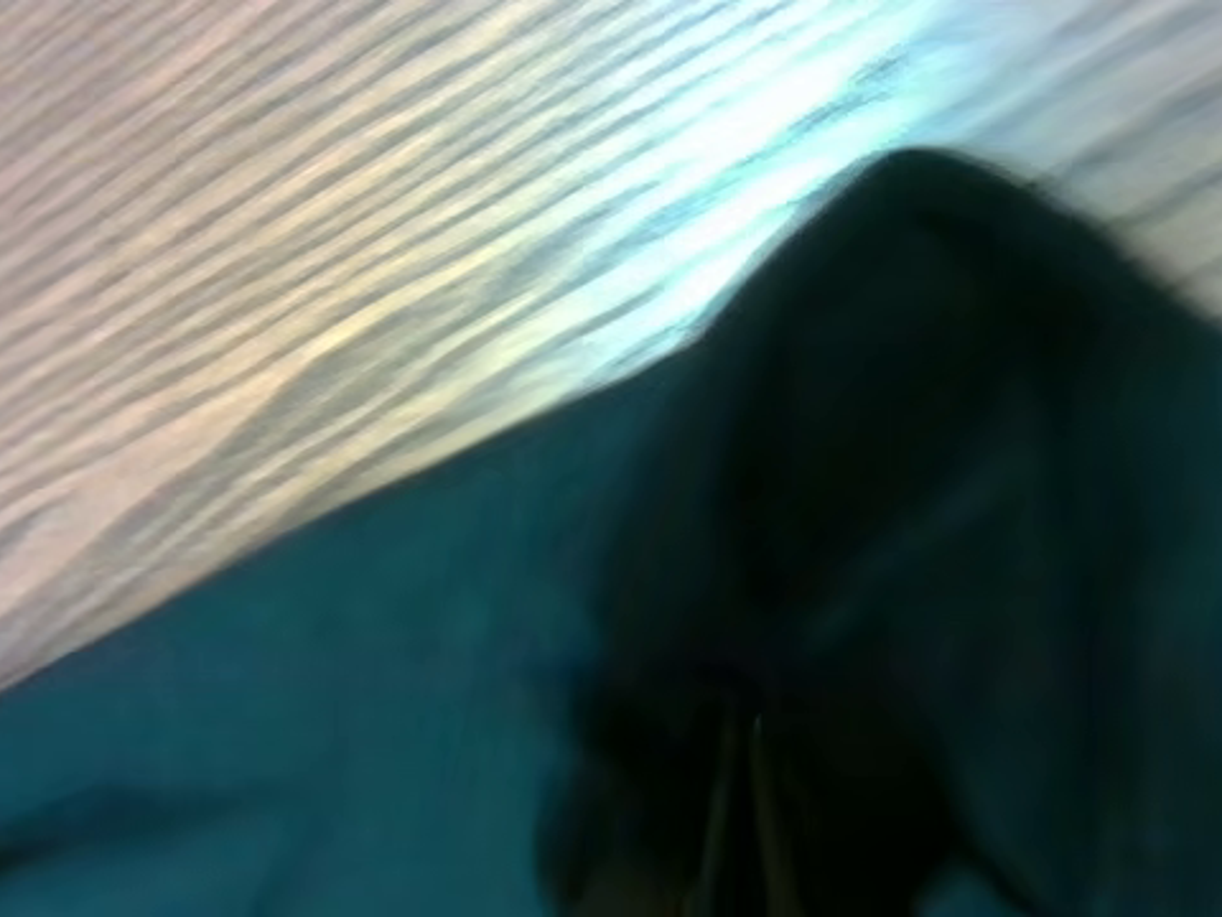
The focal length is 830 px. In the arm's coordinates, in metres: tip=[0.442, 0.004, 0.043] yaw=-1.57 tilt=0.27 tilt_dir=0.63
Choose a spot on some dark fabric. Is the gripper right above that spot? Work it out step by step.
Dark fabric: pixel (907, 533)
Spot straight below the gripper: (783, 602)
Offset right in the image ≈ 0.020 m
Offset up in the image ≈ 0.014 m
Image right, in the arm's axes = (cos(yaw), sin(yaw)) = (cos(-1.57), sin(-1.57)) = (0.001, -1.000)
Image up, in the arm's axes = (-sin(yaw), cos(yaw)) = (1.000, 0.001)
Move = offset right * image right + offset up * image up = 0.020 * (0.001, -1.000) + 0.014 * (1.000, 0.001) = (0.014, -0.020) m
New position = tip + move = (0.442, 0.004) + (0.014, -0.020) = (0.456, -0.016) m
Distance to move = sqrt(0.014^2 + (-0.020)^2) = 0.024 m
Lined up (within 0.02 m)? 0.024 >= 0.02, so no
